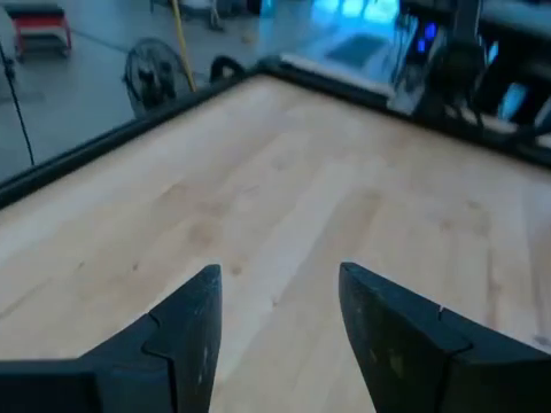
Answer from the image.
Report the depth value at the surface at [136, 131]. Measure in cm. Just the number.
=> 53.0
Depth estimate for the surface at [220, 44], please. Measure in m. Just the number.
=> 3.287
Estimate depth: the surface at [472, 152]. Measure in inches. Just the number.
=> 27.7
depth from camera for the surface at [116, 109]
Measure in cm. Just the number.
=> 232.8
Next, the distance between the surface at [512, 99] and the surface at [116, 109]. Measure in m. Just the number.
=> 2.112
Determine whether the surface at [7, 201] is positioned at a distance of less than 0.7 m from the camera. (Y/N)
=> Y
